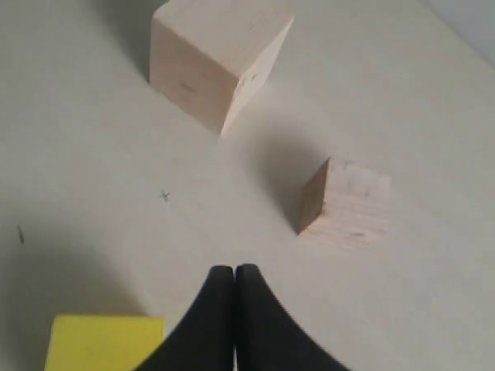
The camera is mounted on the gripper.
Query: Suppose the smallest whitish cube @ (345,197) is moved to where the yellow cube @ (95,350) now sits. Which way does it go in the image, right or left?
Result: Left
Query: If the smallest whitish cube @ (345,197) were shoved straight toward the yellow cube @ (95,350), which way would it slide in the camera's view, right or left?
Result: Left
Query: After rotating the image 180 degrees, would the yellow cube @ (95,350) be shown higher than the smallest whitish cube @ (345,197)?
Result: Yes
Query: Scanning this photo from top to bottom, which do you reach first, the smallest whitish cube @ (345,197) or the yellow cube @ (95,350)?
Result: The smallest whitish cube
